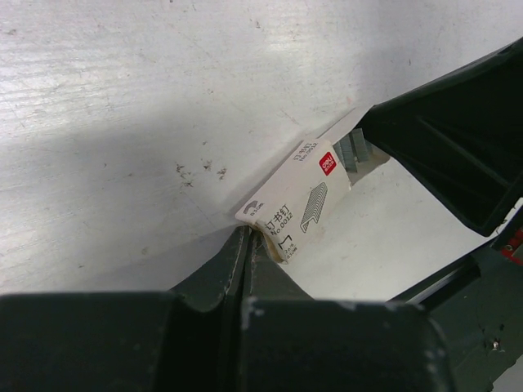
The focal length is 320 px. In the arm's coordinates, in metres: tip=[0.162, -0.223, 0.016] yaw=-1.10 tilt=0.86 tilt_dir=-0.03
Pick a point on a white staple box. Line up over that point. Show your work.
White staple box: pixel (286, 205)
Going straight down, the gripper lands at: (245, 234)
Gap right in the picture: about 0.009 m
Gap up in the picture: about 0.017 m
Picture right, in the arm's axes = (cos(yaw), sin(yaw)) = (cos(-1.10), sin(-1.10)) = (0.454, -0.891)
Picture up, in the arm's axes = (-sin(yaw), cos(yaw)) = (0.891, 0.454)
Move = gap right * picture right + gap up * picture up = 0.009 * (0.454, -0.891) + 0.017 * (0.891, 0.454) = (0.019, 0.000) m
Target = tip + move = (0.162, -0.223) + (0.019, 0.000) = (0.181, -0.223) m
Distance to move = sqrt(0.019^2 + 0.000^2) = 0.019 m
Already lined up (within 0.02 m)? 0.019 < 0.02, so yes
